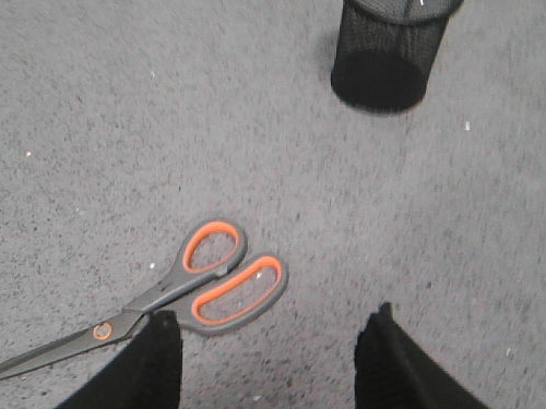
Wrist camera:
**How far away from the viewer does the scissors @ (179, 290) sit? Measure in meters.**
~0.343 m

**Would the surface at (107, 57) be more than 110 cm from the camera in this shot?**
no

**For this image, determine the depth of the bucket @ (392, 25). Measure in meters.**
~0.368 m

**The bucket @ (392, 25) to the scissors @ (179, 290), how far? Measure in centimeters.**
~22.8 cm

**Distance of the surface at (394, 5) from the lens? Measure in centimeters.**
~43.6 cm

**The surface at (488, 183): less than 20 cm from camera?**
no

